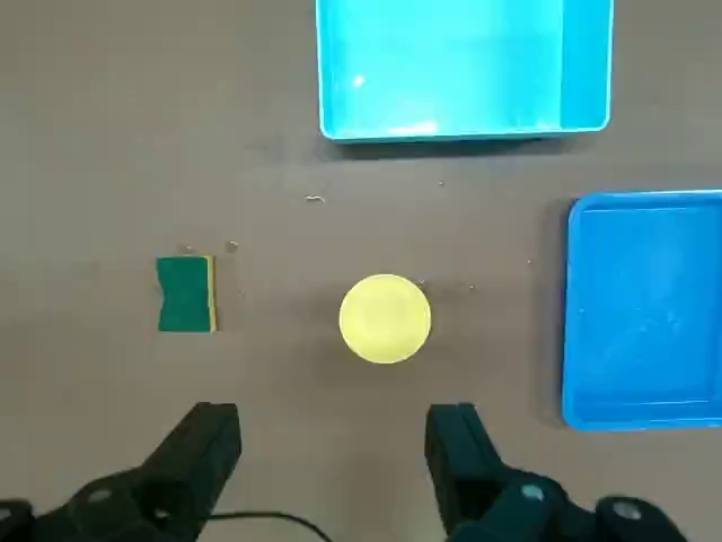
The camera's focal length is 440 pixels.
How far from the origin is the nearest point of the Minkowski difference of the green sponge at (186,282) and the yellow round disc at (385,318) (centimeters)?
17.7
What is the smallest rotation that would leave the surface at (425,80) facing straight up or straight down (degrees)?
0
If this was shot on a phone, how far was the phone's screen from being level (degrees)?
8
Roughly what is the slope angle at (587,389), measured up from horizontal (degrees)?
2
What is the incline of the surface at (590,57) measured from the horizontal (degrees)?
86
